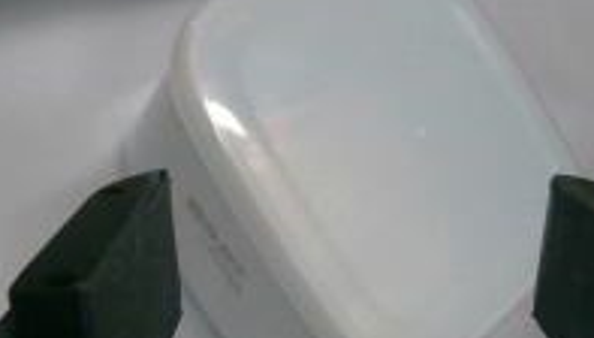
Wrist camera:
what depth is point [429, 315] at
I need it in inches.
6.3 inches.
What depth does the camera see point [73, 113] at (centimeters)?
20.6 centimeters.
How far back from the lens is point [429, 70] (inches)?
7.9 inches.
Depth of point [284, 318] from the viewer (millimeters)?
164 millimeters.
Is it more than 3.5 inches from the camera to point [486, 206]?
Yes.
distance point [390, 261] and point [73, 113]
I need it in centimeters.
11.0 centimeters.
